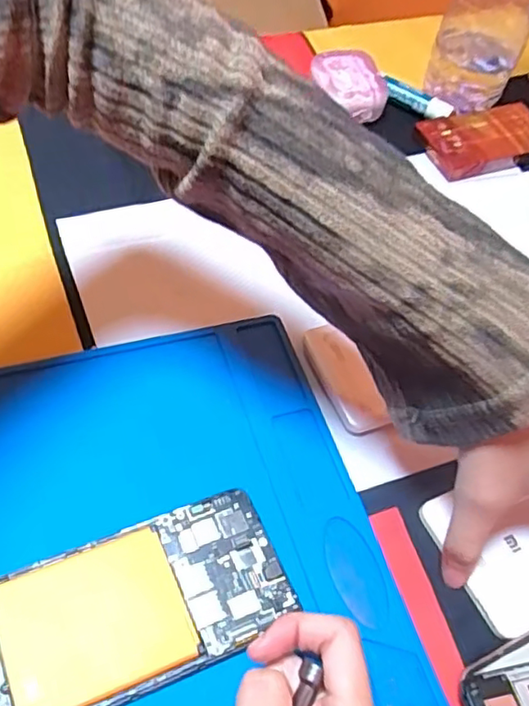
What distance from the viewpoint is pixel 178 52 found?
0.742ft

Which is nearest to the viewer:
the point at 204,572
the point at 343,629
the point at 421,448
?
the point at 343,629

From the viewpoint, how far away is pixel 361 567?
29.5 centimetres

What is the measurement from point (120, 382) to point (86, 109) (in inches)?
5.82

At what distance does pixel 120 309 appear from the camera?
1.227 feet

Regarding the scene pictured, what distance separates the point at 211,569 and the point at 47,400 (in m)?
0.133

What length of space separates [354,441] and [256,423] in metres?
0.055

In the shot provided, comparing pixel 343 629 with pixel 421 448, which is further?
pixel 421 448

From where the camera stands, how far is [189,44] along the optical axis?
22.6 cm

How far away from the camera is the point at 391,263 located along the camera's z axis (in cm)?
23.2

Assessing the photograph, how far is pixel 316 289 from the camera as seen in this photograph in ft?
0.903

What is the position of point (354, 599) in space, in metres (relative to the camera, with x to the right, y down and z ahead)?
(0.043, 0.119, 0.283)

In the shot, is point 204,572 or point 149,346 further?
point 149,346

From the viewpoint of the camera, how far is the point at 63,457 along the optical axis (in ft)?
1.044

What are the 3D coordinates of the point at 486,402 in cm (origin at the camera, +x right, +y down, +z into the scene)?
(8.8, 2.1, 24.6)

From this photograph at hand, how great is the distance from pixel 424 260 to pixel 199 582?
6.76 inches

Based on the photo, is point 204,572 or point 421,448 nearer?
point 204,572

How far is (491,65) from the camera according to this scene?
20.73 inches

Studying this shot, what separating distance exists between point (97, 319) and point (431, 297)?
211mm

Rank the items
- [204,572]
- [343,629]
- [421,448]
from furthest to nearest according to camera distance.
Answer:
[421,448] → [204,572] → [343,629]

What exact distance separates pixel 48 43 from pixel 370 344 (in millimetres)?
172

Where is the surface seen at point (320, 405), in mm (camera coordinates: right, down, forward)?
(32, 32, 347)

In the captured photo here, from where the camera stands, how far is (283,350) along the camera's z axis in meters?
0.368
